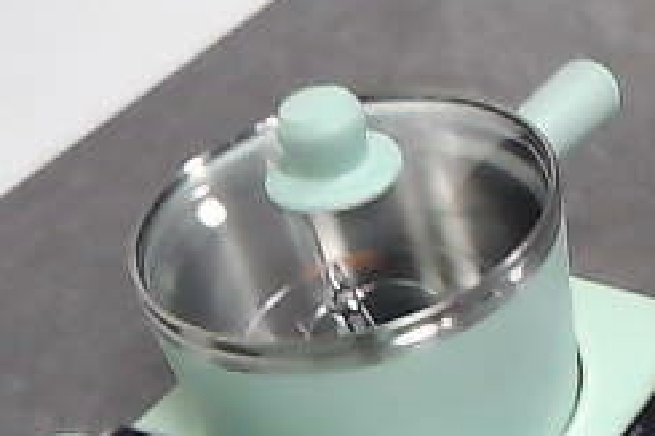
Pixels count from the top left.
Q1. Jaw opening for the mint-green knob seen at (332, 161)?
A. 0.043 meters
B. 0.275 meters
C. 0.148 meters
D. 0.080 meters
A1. A

